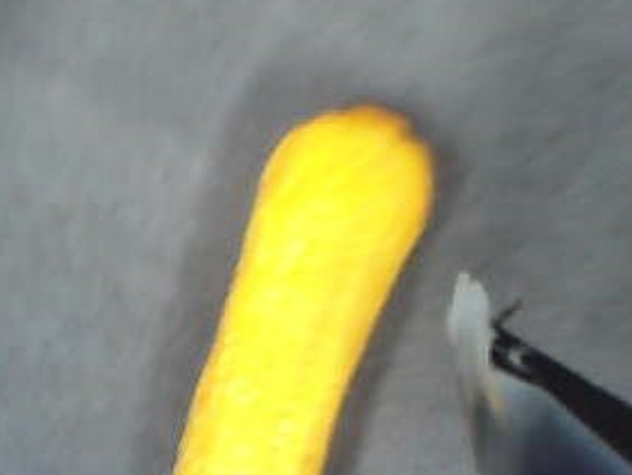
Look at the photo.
### What's the depth to the spot at 1,280? (in meters) Reply in plain English.
0.288 m, roughly.

### How far does the spot at 138,381 lie from the point of view of this shot? (in meters) Reply in plain English.
Approximately 0.284 m.

### how far is it the spot at 291,318 to the spot at 513,244
(in meters) Reply in plain English.
Roughly 0.067 m in a straight line.

### What is the depth value of the spot at 513,244? (in meters) Reply in plain English.
The depth is 0.287 m.

### Find the real distance, not the image one, between the spot at 138,381 and the spot at 163,199. (in meters) Reply in plain English.
roughly 0.052 m

### Which sits further from the lens, the spot at 500,469 or the spot at 163,199? Reply in plain English.
My answer is the spot at 163,199.

### i need the depth for the spot at 291,318
(in meters) Reply in plain English.
About 0.266 m from the camera.

